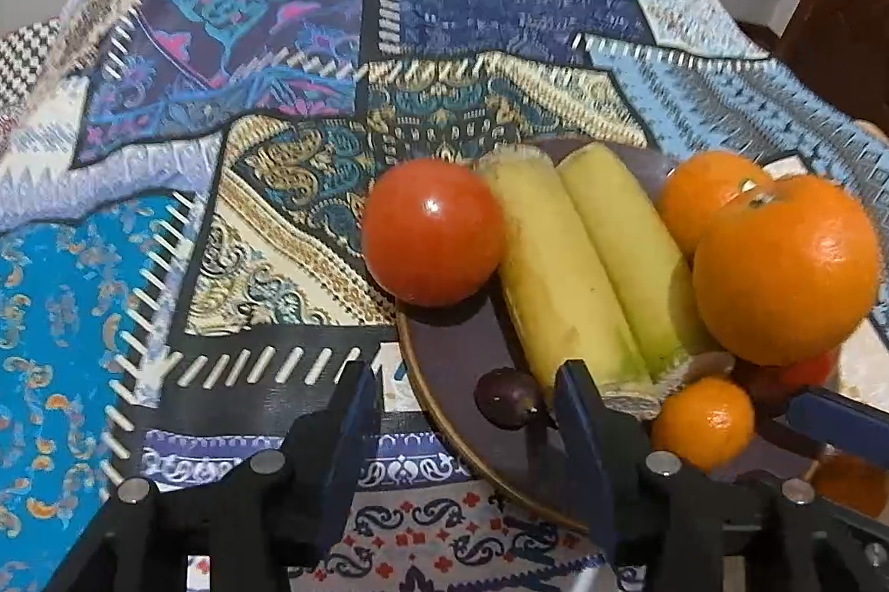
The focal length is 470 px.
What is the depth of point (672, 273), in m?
0.154
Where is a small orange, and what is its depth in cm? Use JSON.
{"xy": [703, 425], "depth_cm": 12.1}
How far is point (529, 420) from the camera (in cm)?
13.7
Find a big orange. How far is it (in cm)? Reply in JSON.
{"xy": [785, 266], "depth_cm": 10.0}
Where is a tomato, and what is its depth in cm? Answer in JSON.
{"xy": [431, 231], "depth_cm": 13.8}
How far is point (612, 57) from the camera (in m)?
0.295
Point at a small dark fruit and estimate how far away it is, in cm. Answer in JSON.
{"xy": [504, 398], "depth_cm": 13.5}
